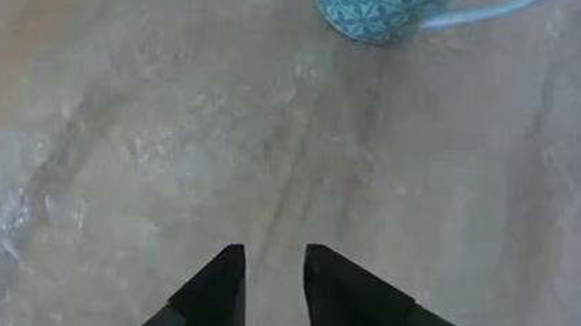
Measured from the camera, the bubble wrap at pixel (202, 139) is 20 cm away.
The bubble wrap at pixel (202, 139) and pixel (84, 16) sit about 8 cm from each other.
Looking at pixel (426, 316) and pixel (354, 225), the camera sits closer to pixel (426, 316).
